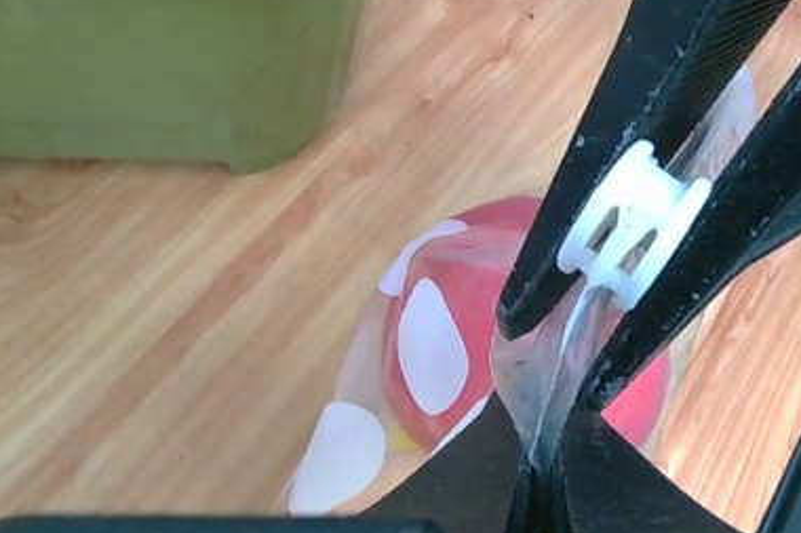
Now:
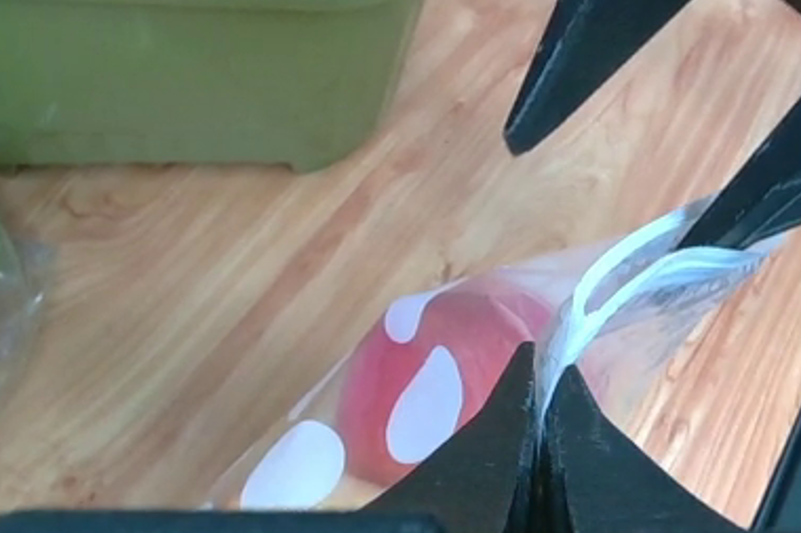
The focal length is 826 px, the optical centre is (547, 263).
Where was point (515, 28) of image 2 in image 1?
[493, 18]
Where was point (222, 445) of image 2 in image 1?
[129, 481]
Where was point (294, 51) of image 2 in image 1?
[205, 32]
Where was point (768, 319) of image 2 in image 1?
[761, 347]
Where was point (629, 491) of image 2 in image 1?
on the gripper
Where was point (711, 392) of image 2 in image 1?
[694, 430]
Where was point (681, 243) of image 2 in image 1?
moved
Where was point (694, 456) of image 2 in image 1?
hidden
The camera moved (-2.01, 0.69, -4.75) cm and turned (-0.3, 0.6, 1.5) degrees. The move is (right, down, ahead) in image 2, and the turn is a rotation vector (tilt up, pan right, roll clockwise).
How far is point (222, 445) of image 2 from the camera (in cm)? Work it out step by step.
Same point in image 1: (129, 481)
Lens distortion: small
Without the rotation = (129, 481) rotated by (0.3, -0.6, -1.5) degrees = (125, 489)
Disparity in x = 125 − 222 = -97 px
Pixels from centre = 125 − 547 = -422 px
Depth = (focal length × move right − pixels from centre × move ahead) / disparity = (826 × (-2.01) − (-422) × (-4.75)) / (-97) = (-1660.26 − 2004.5) / (-97) = -3664.76 / (-97) = 37.8 cm
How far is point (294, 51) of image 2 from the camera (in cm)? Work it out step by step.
Same point in image 1: (205, 32)
Lens distortion: small
Without the rotation = (205, 32) rotated by (0.3, -0.6, -1.5) degrees = (188, 35)
Disparity in x = 188 − 294 = -106 px
Pixels from centre = 188 − 547 = -359 px
Depth = (focal length × move right − pixels from centre × move ahead) / disparity = (826 × (-2.01) − (-359) × (-4.75)) / (-106) = (-1660.26 − 1705.25) / (-106) = -3365.51 / (-106) = 31.8 cm
